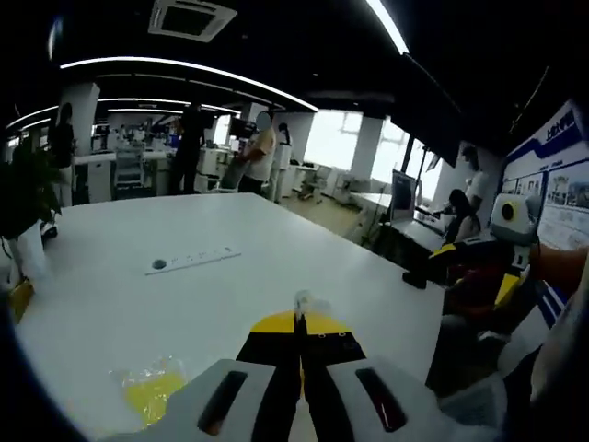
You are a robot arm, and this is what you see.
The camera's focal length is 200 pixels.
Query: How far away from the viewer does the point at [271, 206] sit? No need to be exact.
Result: 3 feet
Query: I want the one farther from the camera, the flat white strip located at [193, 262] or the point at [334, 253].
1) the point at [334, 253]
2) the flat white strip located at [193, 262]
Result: 1) the point at [334, 253]
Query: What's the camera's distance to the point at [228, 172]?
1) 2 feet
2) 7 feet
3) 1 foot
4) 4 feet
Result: 2) 7 feet
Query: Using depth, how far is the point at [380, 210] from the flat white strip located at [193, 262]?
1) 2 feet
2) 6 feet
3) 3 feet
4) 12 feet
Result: 2) 6 feet
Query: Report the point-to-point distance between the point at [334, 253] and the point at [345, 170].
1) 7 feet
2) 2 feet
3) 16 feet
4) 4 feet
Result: 3) 16 feet
